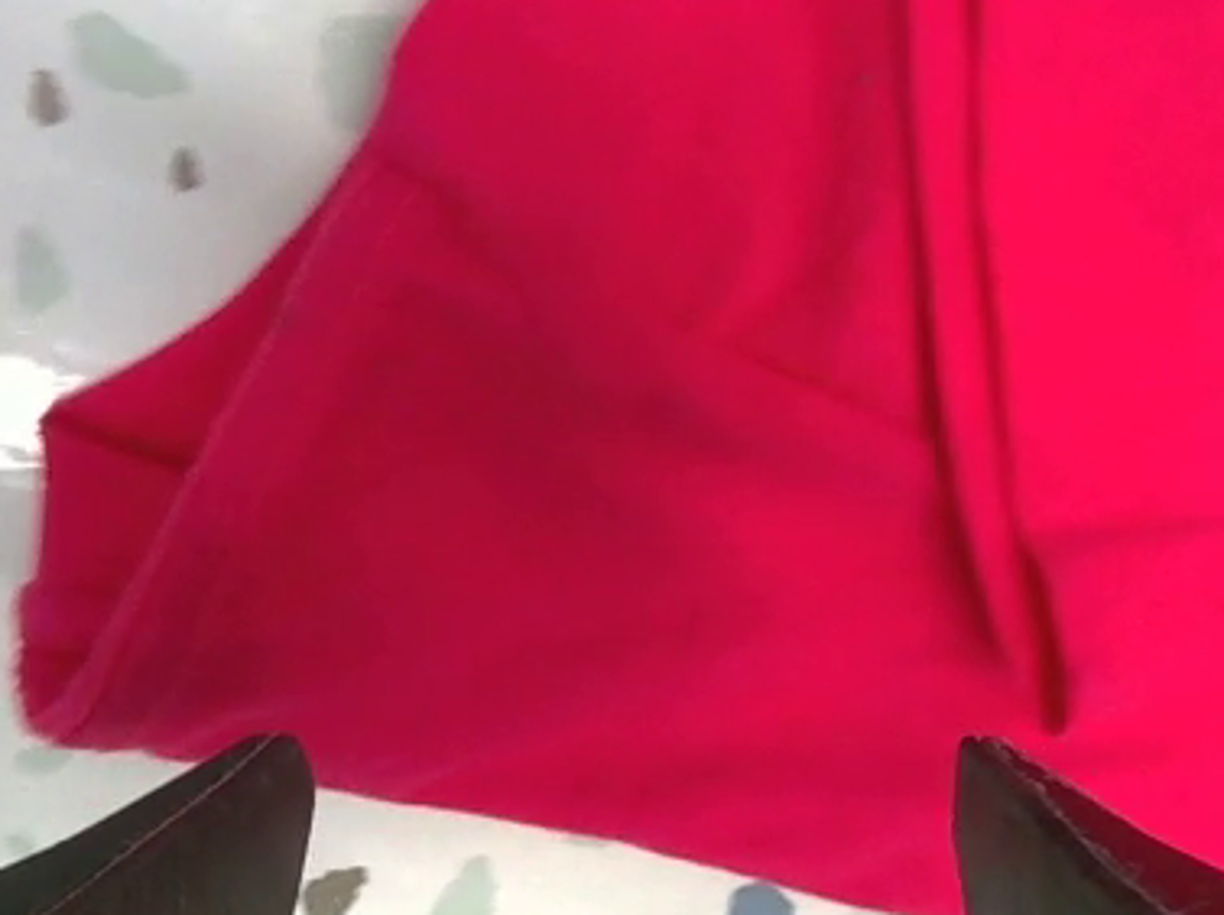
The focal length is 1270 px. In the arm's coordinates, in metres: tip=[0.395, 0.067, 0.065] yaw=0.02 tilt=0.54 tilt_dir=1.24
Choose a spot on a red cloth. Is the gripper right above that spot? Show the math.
Red cloth: pixel (1053, 257)
Going straight down, the gripper lands at: (573, 610)
Offset right in the picture ≈ 0.074 m
Offset up in the picture ≈ 0.052 m
Picture right, in the arm's axes = (cos(yaw), sin(yaw)) = (cos(0.02), sin(0.02)) = (1.000, 0.020)
Picture up, in the arm's axes = (-sin(yaw), cos(yaw)) = (-0.020, 1.000)
Move = offset right × picture right + offset up × picture up = 0.074 × (1.000, 0.020) + 0.052 × (-0.020, 1.000) = (0.073, 0.053) m
Target = tip + move = (0.395, 0.067) + (0.073, 0.053) = (0.468, 0.120) m
Length of the move = √(0.073² + 0.053²) = 0.090 m
Lined up (within 0.02 m)? 0.090 ≥ 0.02, so no
